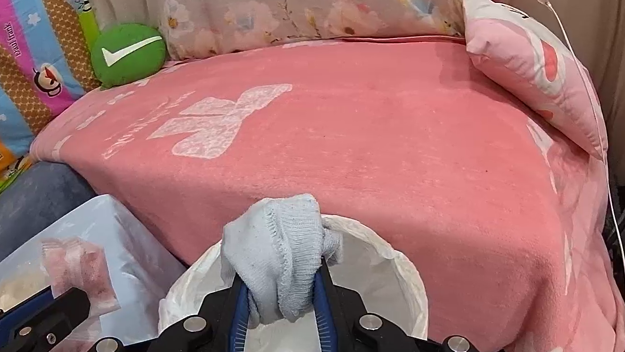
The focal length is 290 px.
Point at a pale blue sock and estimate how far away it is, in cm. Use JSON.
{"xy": [280, 253], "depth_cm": 10.6}
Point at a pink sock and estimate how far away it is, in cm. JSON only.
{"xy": [79, 270], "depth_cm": 11.8}
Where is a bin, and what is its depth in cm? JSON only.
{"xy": [394, 282], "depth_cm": 26.1}
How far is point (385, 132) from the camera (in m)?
0.378
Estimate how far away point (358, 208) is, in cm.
29.8
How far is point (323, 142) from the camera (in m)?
0.390
